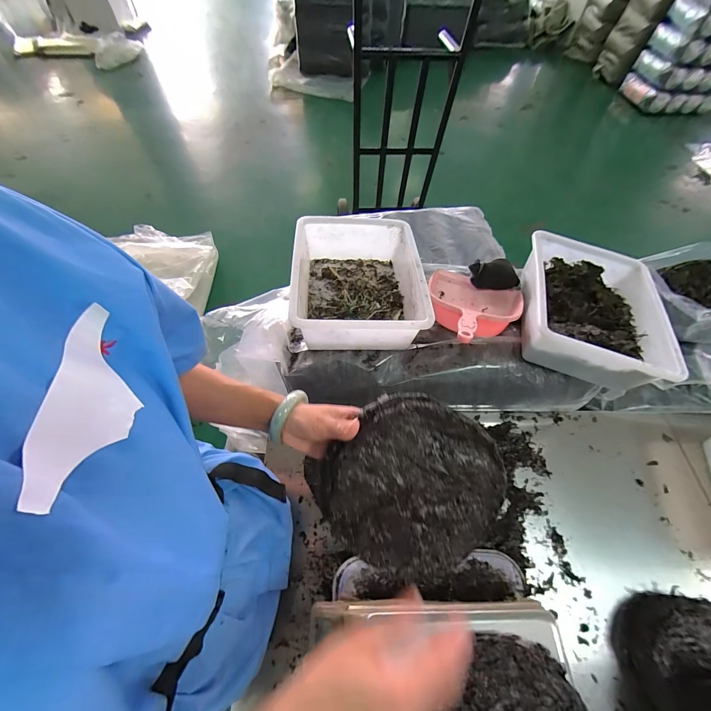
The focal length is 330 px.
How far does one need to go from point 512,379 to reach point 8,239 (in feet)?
2.55

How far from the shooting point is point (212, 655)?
35.5 cm

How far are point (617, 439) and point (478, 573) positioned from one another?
55.3cm

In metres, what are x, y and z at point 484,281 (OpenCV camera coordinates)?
(0.324, -0.187, 0.821)

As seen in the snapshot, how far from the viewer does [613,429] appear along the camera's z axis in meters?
0.81

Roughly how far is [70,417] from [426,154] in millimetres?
1720

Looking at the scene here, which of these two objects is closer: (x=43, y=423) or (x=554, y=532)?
(x=43, y=423)

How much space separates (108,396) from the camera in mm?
216

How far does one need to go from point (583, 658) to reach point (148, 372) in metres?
0.84

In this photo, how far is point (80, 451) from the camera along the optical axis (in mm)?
190

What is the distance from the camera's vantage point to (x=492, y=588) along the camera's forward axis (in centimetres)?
49.0

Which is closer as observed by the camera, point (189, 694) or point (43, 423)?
point (43, 423)

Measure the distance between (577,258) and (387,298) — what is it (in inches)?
19.50

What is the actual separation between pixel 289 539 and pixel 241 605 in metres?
0.15

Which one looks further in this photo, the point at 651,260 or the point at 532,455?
the point at 651,260

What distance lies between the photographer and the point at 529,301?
77.2 centimetres

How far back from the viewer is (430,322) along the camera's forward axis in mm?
613

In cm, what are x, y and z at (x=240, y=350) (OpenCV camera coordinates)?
(-30.4, -1.3, 86.6)

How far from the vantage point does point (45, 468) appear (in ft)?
0.56

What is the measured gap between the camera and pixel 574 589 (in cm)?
63.4

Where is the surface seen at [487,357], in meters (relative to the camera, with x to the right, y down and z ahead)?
(0.289, 0.005, 0.713)

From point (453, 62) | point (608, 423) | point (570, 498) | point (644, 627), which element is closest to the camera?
point (644, 627)

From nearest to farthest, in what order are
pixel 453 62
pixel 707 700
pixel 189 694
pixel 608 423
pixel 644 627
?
1. pixel 189 694
2. pixel 707 700
3. pixel 644 627
4. pixel 608 423
5. pixel 453 62
